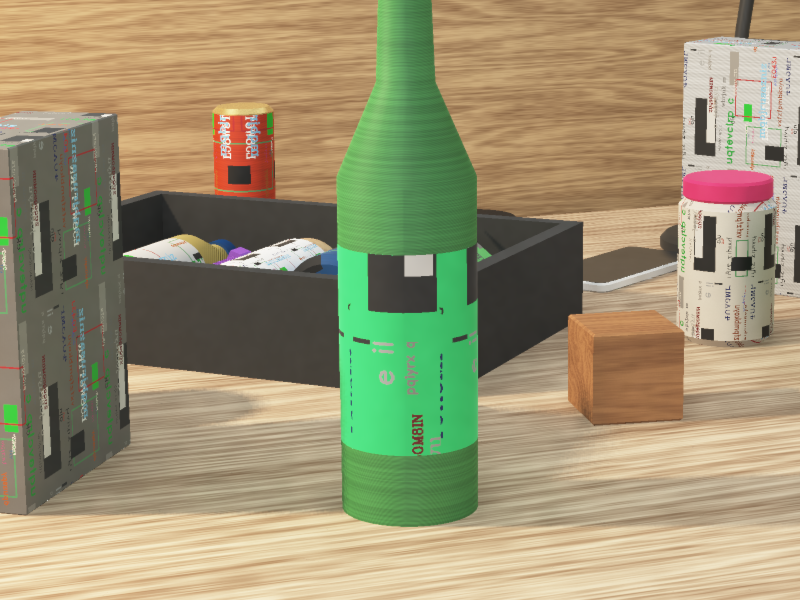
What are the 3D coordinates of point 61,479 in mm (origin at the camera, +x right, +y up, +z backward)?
(-194, -103, -1223)

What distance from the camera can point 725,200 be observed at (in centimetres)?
151.7

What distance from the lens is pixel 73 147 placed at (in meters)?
1.216

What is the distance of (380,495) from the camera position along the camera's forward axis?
115.7 centimetres

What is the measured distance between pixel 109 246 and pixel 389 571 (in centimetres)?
30.0

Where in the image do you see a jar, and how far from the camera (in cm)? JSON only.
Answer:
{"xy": [726, 258], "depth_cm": 152.3}

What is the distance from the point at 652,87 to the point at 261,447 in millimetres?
923

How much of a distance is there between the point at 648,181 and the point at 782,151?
453 mm

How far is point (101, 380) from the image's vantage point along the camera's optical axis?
1270 mm

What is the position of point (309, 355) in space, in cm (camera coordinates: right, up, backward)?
(-6.1, -3.8, -144.8)

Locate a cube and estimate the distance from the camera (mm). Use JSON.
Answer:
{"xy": [625, 367], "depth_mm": 1340}

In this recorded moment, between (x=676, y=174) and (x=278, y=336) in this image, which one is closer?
(x=278, y=336)

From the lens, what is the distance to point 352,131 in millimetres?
2016

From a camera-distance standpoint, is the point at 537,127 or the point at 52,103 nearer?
the point at 52,103

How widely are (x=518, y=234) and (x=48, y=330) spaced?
0.528 metres

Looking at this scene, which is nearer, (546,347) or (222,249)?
(546,347)

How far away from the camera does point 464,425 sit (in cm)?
116.0

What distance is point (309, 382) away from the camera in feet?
4.766

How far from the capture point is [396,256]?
112.5cm
